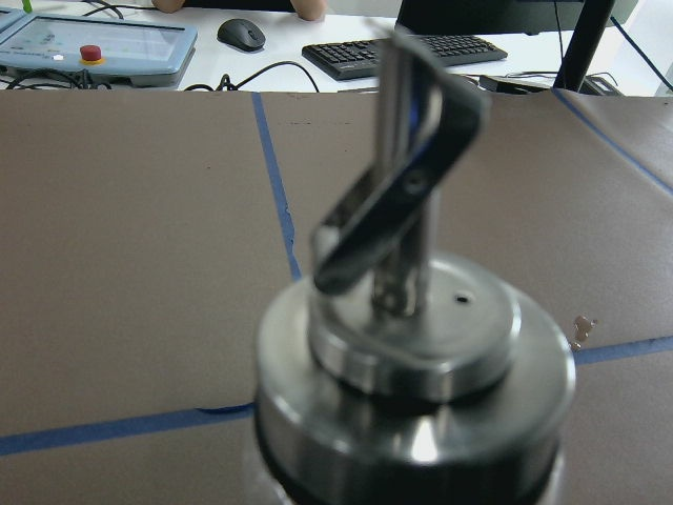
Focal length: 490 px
Query: Looking at this photo, what's the depth of pixel x=382, y=415 (mm)? Roughly is fine.
Result: 134 mm
Query: checking depth order, pixel x=159, y=293 or pixel x=549, y=163 nearer the camera?
Result: pixel x=159, y=293
Query: Is pixel x=280, y=259 or is pixel x=65, y=429 the farther one from the camera?
Result: pixel x=280, y=259
Query: How far away from the viewer does pixel x=650, y=330 sit (mm)? Roughly is fine.
Result: 340 mm
Query: Compute the depth of pixel x=17, y=443 in camera coordinates. Report lengths in mm. Roughly is fine.
Result: 231 mm
